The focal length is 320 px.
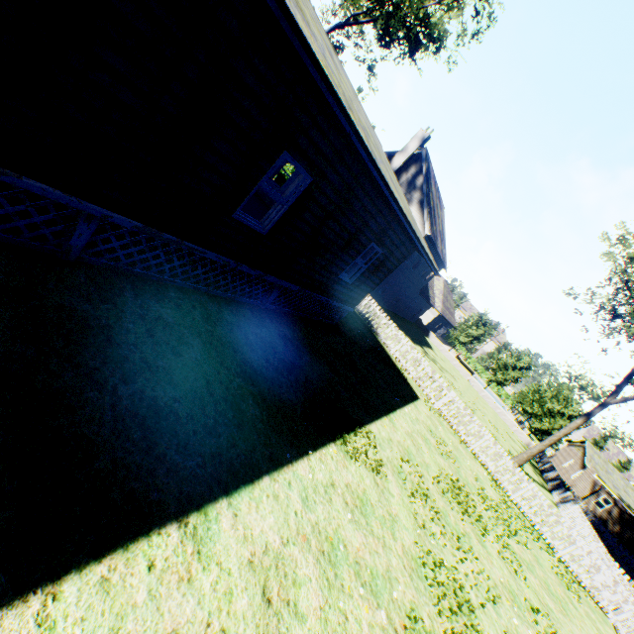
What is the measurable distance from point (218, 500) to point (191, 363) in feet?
7.54

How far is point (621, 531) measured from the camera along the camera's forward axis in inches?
1374

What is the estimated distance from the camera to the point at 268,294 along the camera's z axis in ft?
30.2

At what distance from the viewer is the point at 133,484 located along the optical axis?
135 inches

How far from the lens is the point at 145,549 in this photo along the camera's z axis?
3100mm

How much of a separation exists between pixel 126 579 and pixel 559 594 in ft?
46.4

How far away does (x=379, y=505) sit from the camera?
21.5 ft

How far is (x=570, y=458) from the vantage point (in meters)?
44.6

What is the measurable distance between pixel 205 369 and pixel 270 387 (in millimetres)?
1592

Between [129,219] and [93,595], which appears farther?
[129,219]

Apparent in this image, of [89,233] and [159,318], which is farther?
[159,318]

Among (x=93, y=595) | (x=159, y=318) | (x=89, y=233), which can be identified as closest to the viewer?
(x=93, y=595)

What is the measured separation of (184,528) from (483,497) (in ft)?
39.6

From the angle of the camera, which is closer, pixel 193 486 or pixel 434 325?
pixel 193 486

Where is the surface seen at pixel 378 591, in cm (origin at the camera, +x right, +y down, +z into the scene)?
(96, 424, 489)

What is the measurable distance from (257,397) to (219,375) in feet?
2.83

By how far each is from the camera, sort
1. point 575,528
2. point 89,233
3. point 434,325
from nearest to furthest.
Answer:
point 89,233, point 575,528, point 434,325

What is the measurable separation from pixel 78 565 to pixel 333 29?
31.6 metres

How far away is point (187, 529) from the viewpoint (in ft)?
11.5

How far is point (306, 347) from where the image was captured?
9.71m

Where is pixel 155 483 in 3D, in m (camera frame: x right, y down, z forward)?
(-1.84, 1.90, 3.60)

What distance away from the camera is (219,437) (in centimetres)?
475

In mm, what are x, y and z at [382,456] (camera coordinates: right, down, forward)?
(1718, 3629, 8266)
